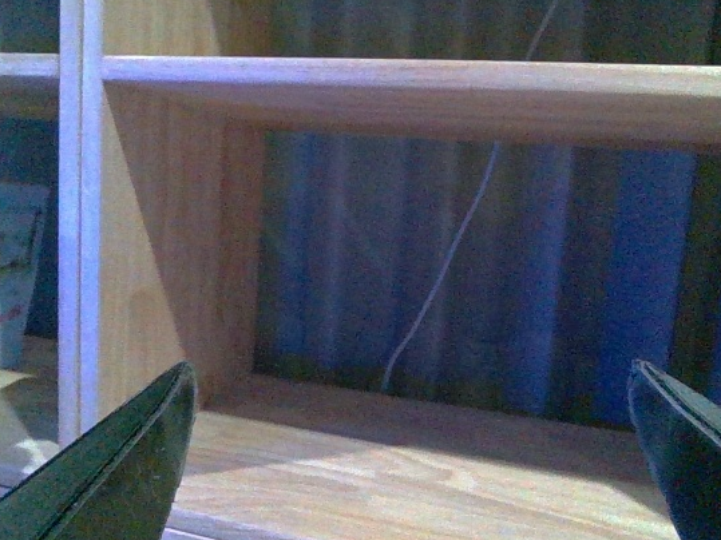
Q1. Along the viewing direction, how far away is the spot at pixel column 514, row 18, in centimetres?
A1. 64.6 cm

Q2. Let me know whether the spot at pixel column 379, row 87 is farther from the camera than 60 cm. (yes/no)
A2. no

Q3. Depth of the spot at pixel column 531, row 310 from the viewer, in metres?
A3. 0.680 m

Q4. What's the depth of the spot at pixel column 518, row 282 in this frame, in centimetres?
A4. 67.8 cm

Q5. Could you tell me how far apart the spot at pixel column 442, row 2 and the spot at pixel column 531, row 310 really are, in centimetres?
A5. 40.9 cm

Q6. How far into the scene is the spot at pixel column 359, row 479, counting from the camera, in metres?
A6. 0.473 m

